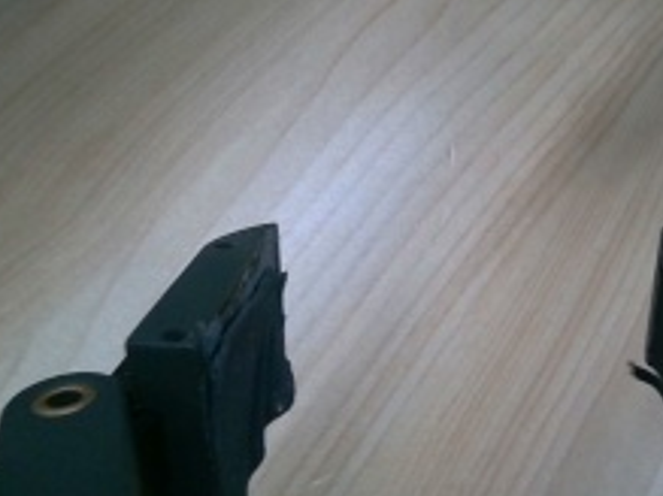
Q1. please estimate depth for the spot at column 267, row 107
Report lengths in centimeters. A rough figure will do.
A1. 19

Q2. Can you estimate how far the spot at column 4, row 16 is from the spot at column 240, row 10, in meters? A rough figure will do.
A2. 0.07

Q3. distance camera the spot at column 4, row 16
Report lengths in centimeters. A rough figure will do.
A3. 20

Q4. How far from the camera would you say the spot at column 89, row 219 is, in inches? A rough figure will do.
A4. 7

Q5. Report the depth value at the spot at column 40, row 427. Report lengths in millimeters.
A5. 67

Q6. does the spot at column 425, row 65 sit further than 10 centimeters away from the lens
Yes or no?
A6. Yes.

